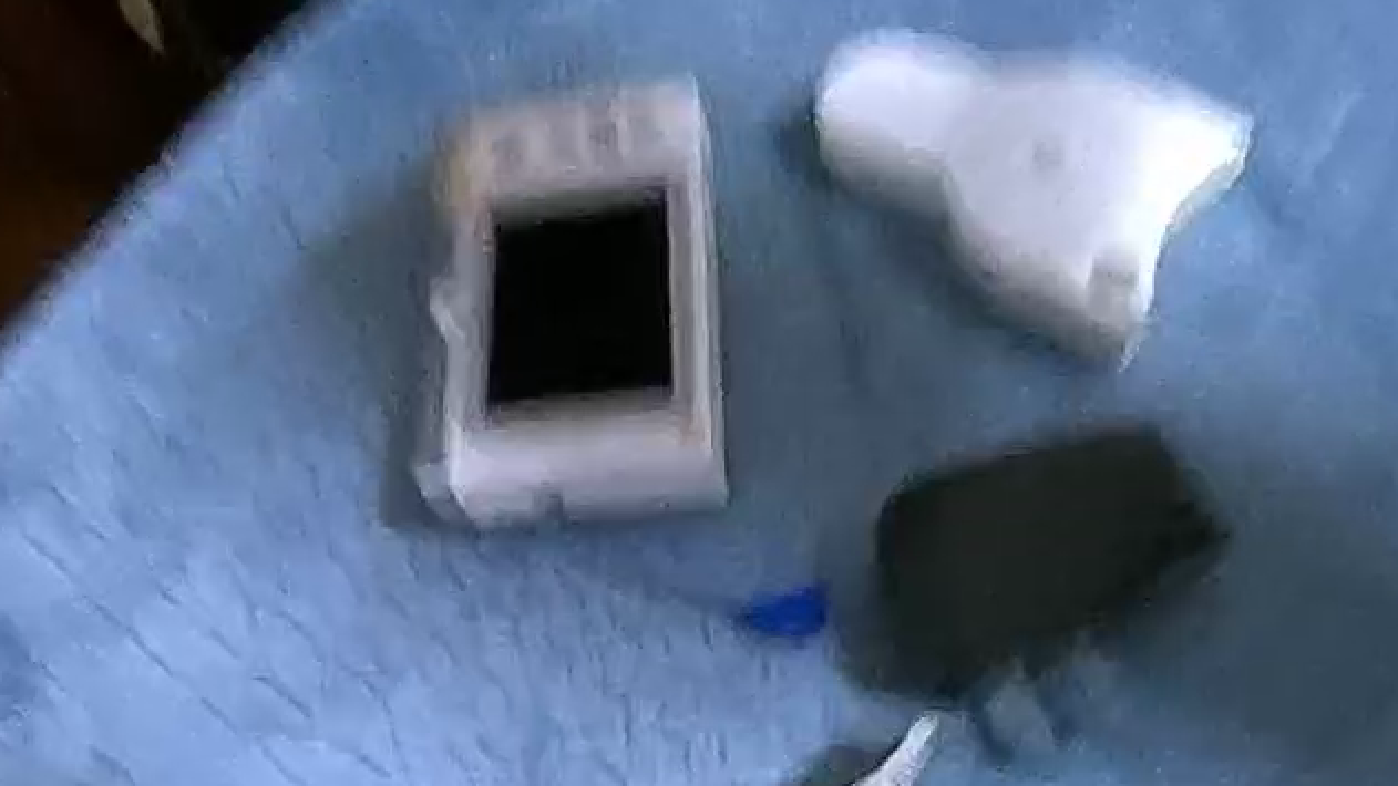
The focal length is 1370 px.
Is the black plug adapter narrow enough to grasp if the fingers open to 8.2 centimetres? yep
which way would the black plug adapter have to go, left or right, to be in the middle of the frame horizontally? left
